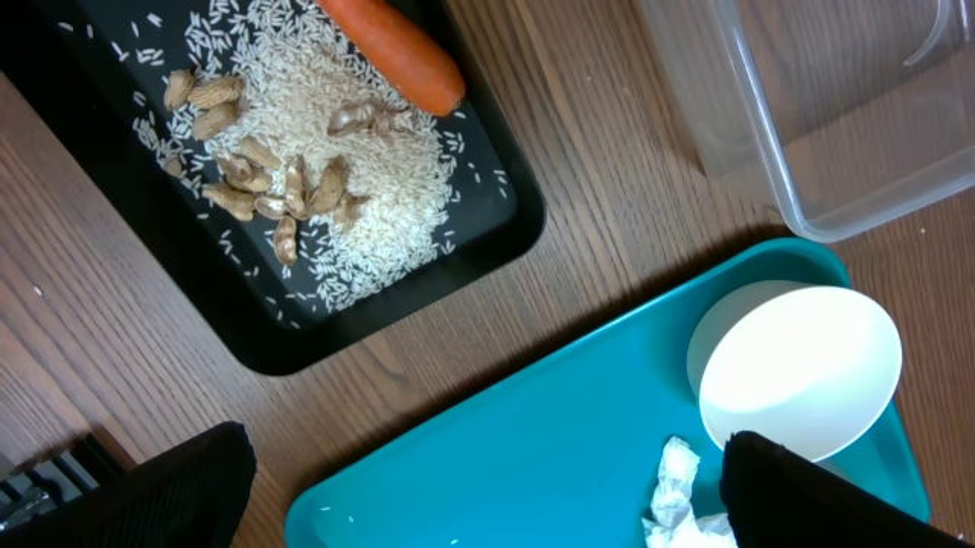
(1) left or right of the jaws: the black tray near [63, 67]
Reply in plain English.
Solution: Relative to the gripper, the black tray is on the left.
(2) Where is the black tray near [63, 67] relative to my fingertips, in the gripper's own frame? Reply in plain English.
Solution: The hand-frame displacement from the fingertips to the black tray near [63, 67] is 8.3 inches left, 2.3 inches up and 7.6 inches forward.
